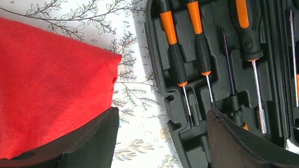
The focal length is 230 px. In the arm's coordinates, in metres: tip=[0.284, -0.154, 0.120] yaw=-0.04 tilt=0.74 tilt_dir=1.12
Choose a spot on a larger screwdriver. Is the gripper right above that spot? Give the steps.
Larger screwdriver: pixel (244, 8)
Spot straight below the gripper: (127, 80)
Gap right in the image ≈ 0.119 m
Gap up in the image ≈ 0.077 m
Image right, in the arm's axes = (cos(yaw), sin(yaw)) = (cos(-0.04), sin(-0.04)) = (0.999, -0.040)
Image up, in the arm's axes = (-sin(yaw), cos(yaw)) = (0.040, 0.999)
Move = gap right × image right + gap up × image up = 0.119 × (0.999, -0.040) + 0.077 × (0.040, 0.999) = (0.122, 0.072) m
Goal = tip + move = (0.284, -0.154) + (0.122, 0.072) = (0.406, -0.082) m
Distance to move = √(0.122² + 0.072²) = 0.142 m
Lined up (within 0.02 m)? 0.142 ≥ 0.02, so no
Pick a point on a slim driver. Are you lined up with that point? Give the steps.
Slim driver: pixel (228, 71)
Spot straight below the gripper: (127, 80)
Gap right in the image ≈ 0.111 m
Gap up in the image ≈ 0.008 m
Image right, in the arm's axes = (cos(yaw), sin(yaw)) = (cos(-0.04), sin(-0.04)) = (0.999, -0.040)
Image up, in the arm's axes = (-sin(yaw), cos(yaw)) = (0.040, 0.999)
Move = gap right × image right + gap up × image up = 0.111 × (0.999, -0.040) + 0.008 × (0.040, 0.999) = (0.111, 0.004) m
Goal = tip + move = (0.284, -0.154) + (0.111, 0.004) = (0.395, -0.150) m
Distance to move = √(0.111² + 0.004²) = 0.111 m
Lined up (within 0.02 m)? 0.111 ≥ 0.02, so no
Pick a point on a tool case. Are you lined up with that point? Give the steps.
Tool case: pixel (178, 139)
Spot straight below the gripper: (127, 80)
Gap right in the image ≈ 0.049 m
Gap up in the image ≈ -0.064 m
Image right, in the arm's axes = (cos(yaw), sin(yaw)) = (cos(-0.04), sin(-0.04)) = (0.999, -0.040)
Image up, in the arm's axes = (-sin(yaw), cos(yaw)) = (0.040, 0.999)
Move = gap right × image right + gap up × image up = 0.049 × (0.999, -0.040) + (-0.064) × (0.040, 0.999) = (0.046, -0.066) m
Goal = tip + move = (0.284, -0.154) + (0.046, -0.066) = (0.330, -0.220) m
Distance to move = √(0.046² + (-0.066)²) = 0.080 m
Lined up (within 0.02 m)? 0.080 ≥ 0.02, so no
